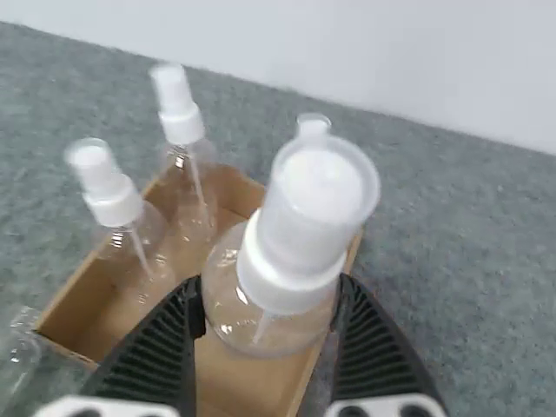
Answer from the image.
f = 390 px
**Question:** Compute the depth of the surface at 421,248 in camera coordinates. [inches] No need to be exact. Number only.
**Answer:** 17

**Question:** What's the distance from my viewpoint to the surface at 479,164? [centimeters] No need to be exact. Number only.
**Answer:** 51

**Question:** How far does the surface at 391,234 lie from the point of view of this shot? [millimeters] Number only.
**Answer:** 428

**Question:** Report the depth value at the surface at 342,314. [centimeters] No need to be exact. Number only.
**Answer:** 11

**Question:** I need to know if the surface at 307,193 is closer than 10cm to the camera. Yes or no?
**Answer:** Yes

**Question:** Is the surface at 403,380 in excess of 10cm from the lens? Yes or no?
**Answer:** No

